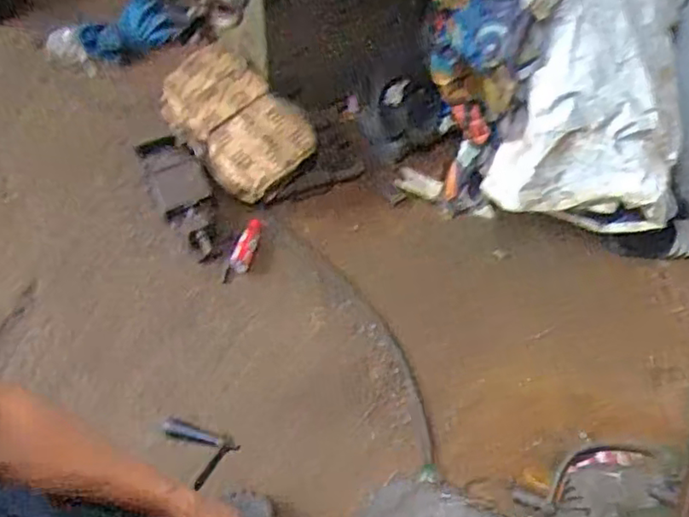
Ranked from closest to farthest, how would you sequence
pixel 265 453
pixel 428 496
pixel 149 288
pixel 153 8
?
pixel 428 496 < pixel 265 453 < pixel 149 288 < pixel 153 8

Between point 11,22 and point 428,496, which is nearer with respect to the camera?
point 428,496

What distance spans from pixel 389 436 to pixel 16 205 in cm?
126.2

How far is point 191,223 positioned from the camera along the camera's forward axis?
5.349 feet

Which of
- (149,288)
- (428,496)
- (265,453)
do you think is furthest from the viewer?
(149,288)

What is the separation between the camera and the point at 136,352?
162.0 centimetres

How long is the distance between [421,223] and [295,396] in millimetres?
619

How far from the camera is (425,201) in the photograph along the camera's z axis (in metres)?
1.76

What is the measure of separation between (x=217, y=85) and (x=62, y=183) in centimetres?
59.0

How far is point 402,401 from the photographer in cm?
151.6

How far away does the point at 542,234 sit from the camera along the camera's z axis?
5.743 ft

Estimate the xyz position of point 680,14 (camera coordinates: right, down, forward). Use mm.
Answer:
(885, -643, 1639)

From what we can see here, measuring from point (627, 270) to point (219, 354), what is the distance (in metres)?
1.15

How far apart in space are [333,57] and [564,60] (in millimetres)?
630

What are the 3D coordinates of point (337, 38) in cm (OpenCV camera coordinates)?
(-1.9, -59.1, 167.4)

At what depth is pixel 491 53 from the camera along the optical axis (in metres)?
1.47

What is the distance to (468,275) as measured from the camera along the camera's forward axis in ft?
5.74

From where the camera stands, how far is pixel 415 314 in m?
1.74

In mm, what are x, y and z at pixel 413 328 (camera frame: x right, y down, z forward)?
(193, 198, 1719)

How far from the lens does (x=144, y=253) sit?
1664 mm

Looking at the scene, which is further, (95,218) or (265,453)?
(95,218)

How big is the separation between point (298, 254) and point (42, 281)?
0.74 meters
